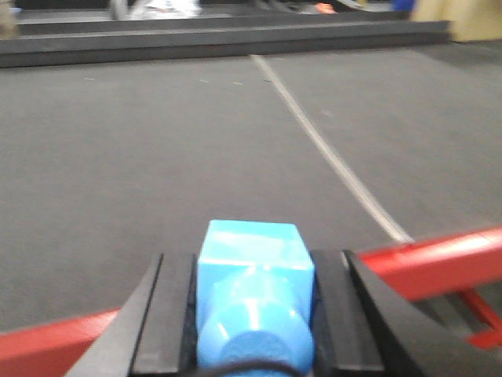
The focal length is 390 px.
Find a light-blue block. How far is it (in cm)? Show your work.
Position in the image: (255, 269)
Opposite edges: (197, 294), (310, 298)
Size in the image = sqrt((310 - 197)**2 + (298 - 294)**2) = 113 px
True size ~ 2.9 cm
Distance from the camera = focal length * true size / size in the image = 390 * 2.9 / 113 = 10.0 cm
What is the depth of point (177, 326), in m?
0.083
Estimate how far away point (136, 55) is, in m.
1.206
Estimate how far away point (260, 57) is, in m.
1.283
